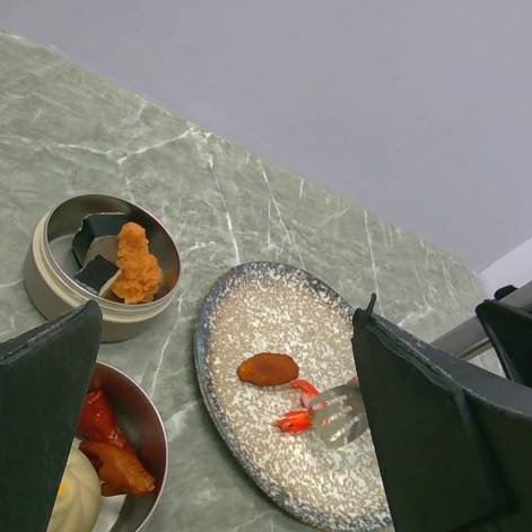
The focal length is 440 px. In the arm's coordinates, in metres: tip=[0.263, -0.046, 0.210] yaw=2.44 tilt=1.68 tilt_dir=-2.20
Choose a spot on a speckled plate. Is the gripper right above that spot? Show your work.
Speckled plate: pixel (264, 306)
Going straight down, the gripper lands at: (48, 493)
Gap right in the image ~ 0.154 m
Gap up in the image ~ 0.216 m
Image right, in the arm's axes = (cos(yaw), sin(yaw)) = (cos(2.44), sin(2.44)) = (-0.764, 0.645)
Image up, in the arm's axes = (-sin(yaw), cos(yaw)) = (-0.645, -0.764)
Move = gap right * image right + gap up * image up = 0.154 * (-0.764, 0.645) + 0.216 * (-0.645, -0.764) = (-0.257, -0.066) m
Target = tip + move = (0.263, -0.046) + (-0.257, -0.066) = (0.006, -0.112) m
Distance to move = sqrt((-0.257)**2 + (-0.066)**2) = 0.265 m
Lined up (within 0.02 m)? 0.265 >= 0.02, so no
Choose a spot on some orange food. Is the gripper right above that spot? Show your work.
Orange food: pixel (264, 368)
Going straight down, the gripper lands at: (48, 493)
Gap right in the image ~ 0.144 m
Gap up in the image ~ 0.129 m
Image right, in the arm's axes = (cos(yaw), sin(yaw)) = (cos(2.44), sin(2.44)) = (-0.764, 0.645)
Image up, in the arm's axes = (-sin(yaw), cos(yaw)) = (-0.645, -0.764)
Move = gap right * image right + gap up * image up = 0.144 * (-0.764, 0.645) + 0.129 * (-0.645, -0.764) = (-0.193, -0.006) m
Target = tip + move = (0.263, -0.046) + (-0.193, -0.006) = (0.070, -0.052) m
Distance to move = sqrt((-0.193)**2 + (-0.006)**2) = 0.193 m
Lined up (within 0.02 m)? 0.193 >= 0.02, so no
